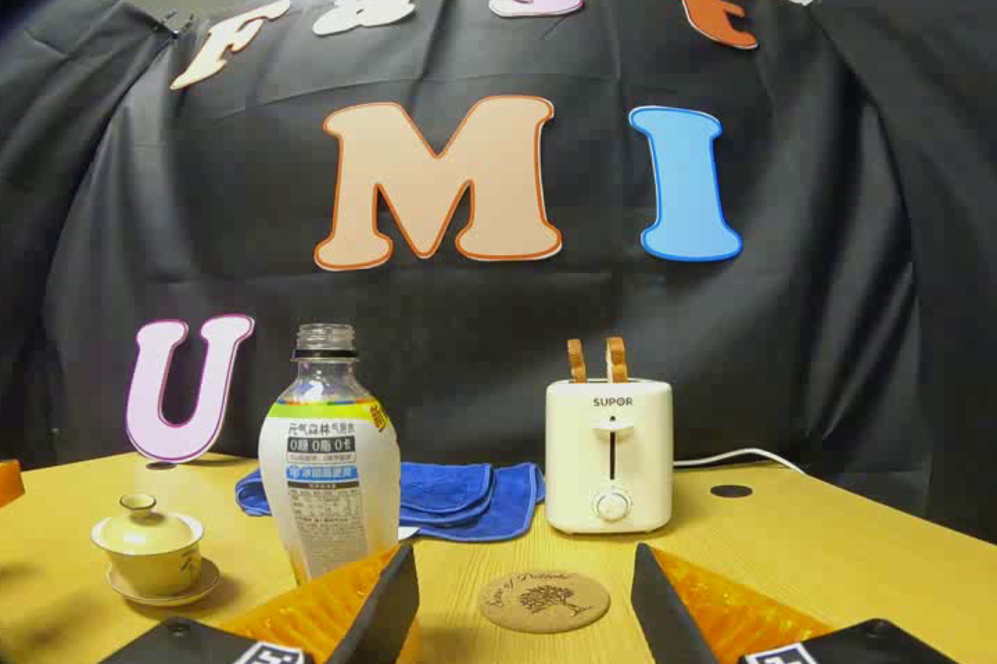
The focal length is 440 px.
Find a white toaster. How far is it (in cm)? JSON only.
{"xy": [609, 453], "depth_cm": 40.6}
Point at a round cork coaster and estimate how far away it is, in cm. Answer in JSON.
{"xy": [545, 600], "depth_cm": 28.1}
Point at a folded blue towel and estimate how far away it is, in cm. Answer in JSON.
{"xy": [451, 496], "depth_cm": 47.9}
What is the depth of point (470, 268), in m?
0.628
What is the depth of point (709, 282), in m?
0.637
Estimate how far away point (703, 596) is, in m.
0.104
